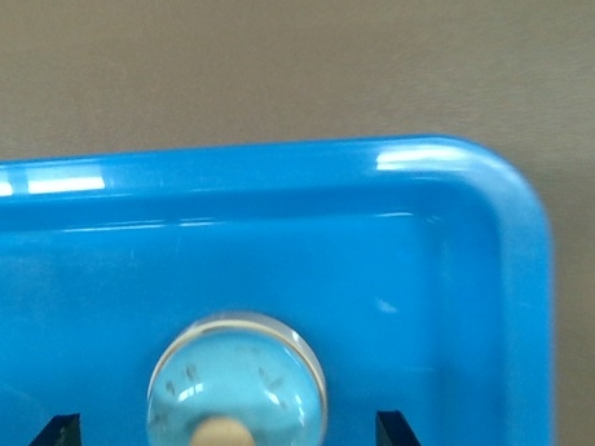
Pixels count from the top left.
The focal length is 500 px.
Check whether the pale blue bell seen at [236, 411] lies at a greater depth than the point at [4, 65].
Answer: no
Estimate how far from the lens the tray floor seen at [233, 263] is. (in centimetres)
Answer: approximately 18.3 centimetres
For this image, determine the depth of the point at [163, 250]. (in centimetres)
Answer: approximately 18.3 centimetres
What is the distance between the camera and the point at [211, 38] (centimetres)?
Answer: approximately 18.2 centimetres
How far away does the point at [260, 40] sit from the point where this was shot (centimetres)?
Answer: approximately 18.2 centimetres
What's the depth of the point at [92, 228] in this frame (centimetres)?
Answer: approximately 18.2 centimetres
